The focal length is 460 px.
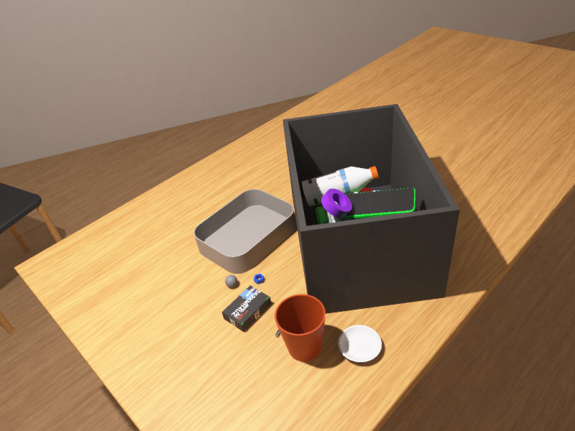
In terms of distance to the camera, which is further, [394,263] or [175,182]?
[175,182]

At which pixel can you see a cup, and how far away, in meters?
(301, 321), 0.842 meters

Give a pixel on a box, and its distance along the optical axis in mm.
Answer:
(246,308), 892 mm

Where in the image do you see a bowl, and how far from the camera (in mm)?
[359,343], 828 mm

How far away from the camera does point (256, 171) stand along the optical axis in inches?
50.67

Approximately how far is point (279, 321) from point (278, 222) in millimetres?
353

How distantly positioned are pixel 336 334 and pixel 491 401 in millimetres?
1027

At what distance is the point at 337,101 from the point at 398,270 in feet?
2.845

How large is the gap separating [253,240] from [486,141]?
711mm

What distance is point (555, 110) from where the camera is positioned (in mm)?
1365

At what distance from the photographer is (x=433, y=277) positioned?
850 mm

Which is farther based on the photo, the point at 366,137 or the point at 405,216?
the point at 366,137

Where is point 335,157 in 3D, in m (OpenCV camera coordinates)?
(0.114, -0.138, 1.106)

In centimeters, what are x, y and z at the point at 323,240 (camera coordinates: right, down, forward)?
(6.0, 4.1, 76.7)

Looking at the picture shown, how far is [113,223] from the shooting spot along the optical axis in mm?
1178

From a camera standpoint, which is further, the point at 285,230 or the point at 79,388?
the point at 79,388

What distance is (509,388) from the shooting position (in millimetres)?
1602

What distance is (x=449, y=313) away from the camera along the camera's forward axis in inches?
33.93

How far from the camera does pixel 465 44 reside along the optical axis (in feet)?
5.915

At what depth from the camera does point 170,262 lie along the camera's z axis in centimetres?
104.6
